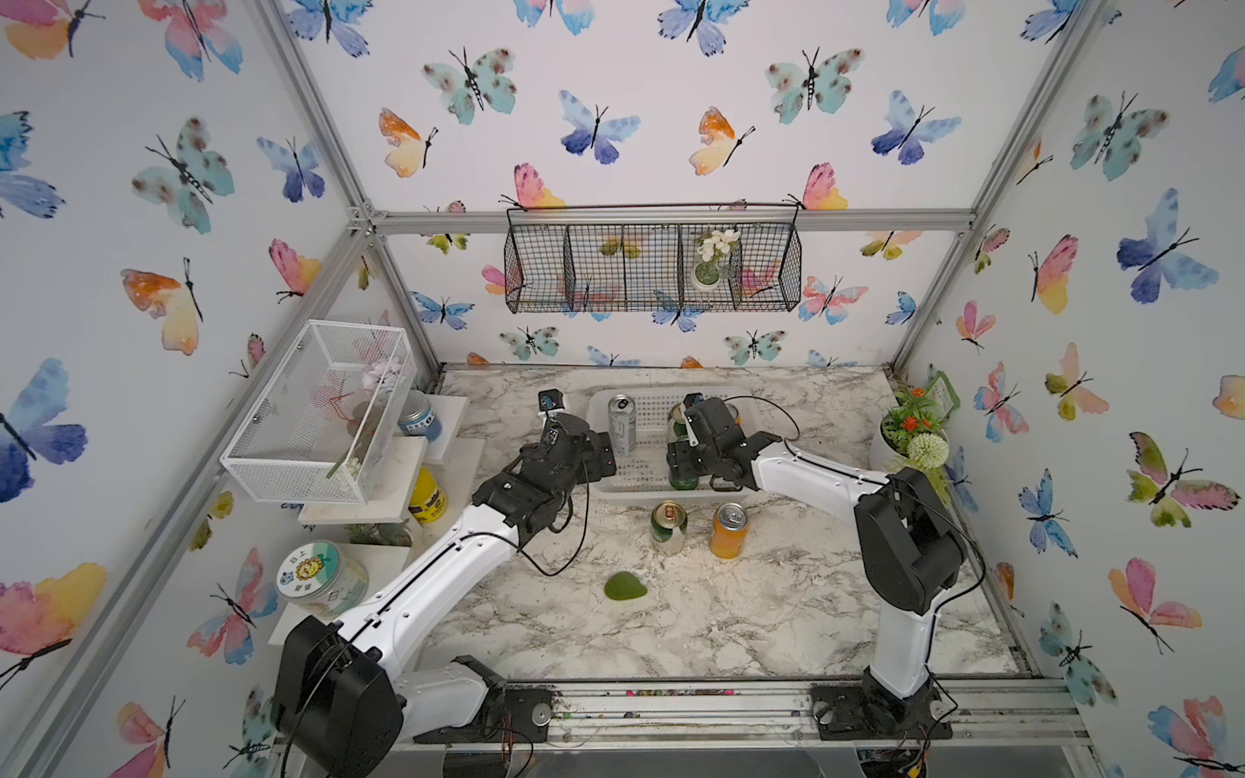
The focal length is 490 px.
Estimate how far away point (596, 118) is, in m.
0.842
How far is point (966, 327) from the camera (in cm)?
102.4
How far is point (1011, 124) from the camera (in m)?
0.840
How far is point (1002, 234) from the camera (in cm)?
91.2
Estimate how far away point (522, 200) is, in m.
0.947
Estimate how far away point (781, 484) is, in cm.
63.9
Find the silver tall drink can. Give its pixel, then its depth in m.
(622, 408), 0.959 m
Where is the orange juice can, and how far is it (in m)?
(729, 521), 0.845 m
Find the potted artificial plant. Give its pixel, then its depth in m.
(915, 435), 0.910 m
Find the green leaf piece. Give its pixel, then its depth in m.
(619, 587), 0.869 m
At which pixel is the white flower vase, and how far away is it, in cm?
(707, 271), 97.2 cm
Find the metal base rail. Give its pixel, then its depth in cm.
(998, 715), 76.2 cm
